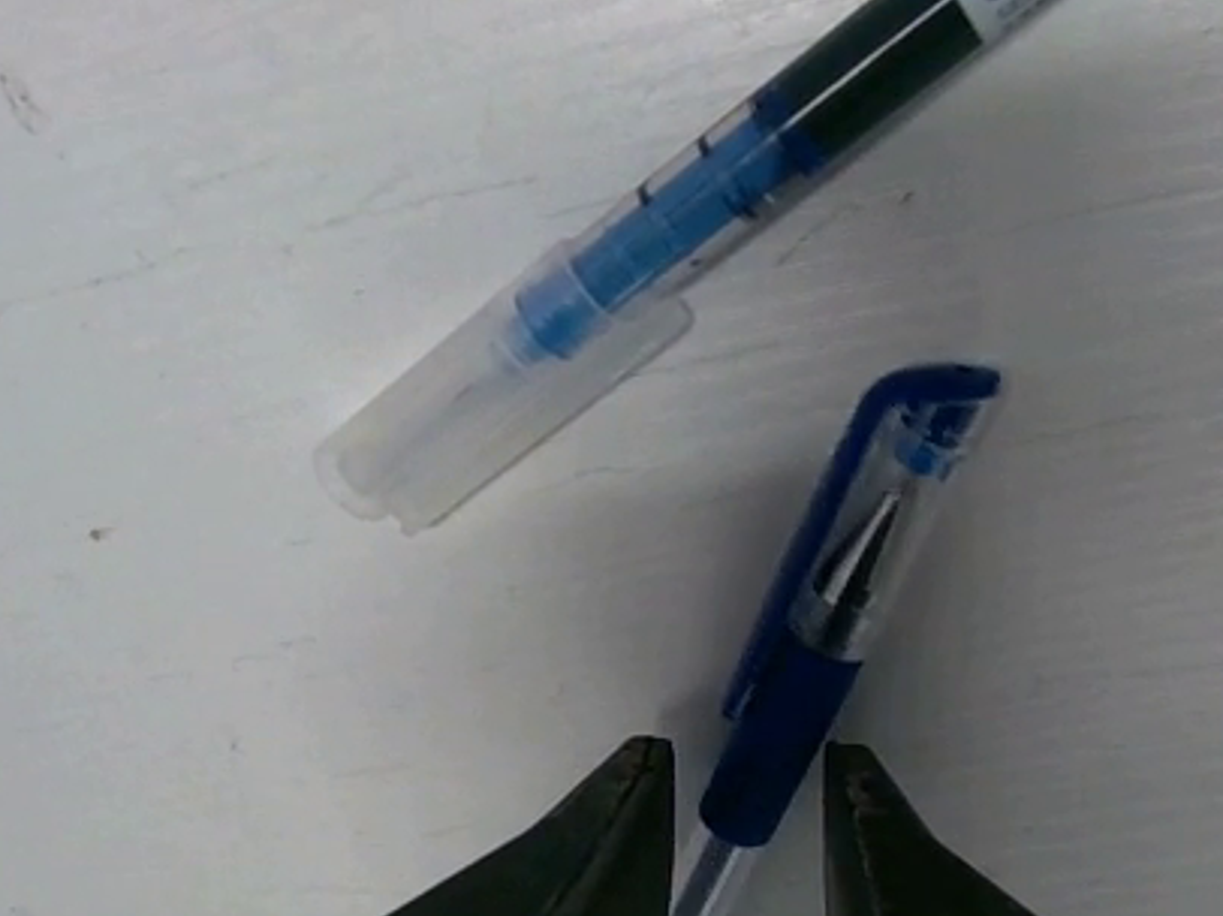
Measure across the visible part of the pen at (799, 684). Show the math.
Physical size ≈ 1.3 cm
Opposite edges: (742, 655), (838, 704)
Size in pixels = √((838 - 742)² + (704 - 655)²) = 108 px
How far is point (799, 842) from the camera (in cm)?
15.8
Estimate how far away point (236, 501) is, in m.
0.147
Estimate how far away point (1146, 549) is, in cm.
13.4
